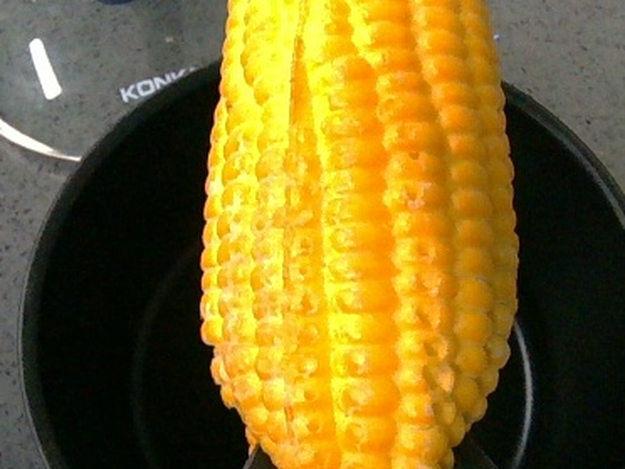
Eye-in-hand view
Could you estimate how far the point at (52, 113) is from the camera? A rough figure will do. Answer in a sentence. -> The point at (52, 113) appears at a camera distance of 31 centimetres.
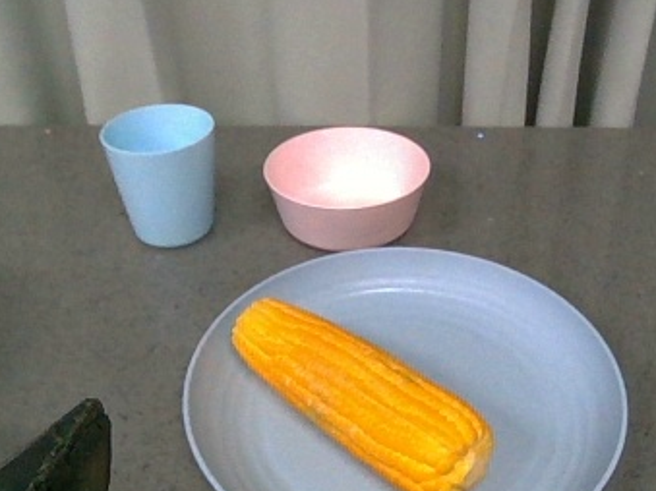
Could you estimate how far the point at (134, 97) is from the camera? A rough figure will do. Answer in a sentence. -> The point at (134, 97) appears at a camera distance of 74 centimetres.
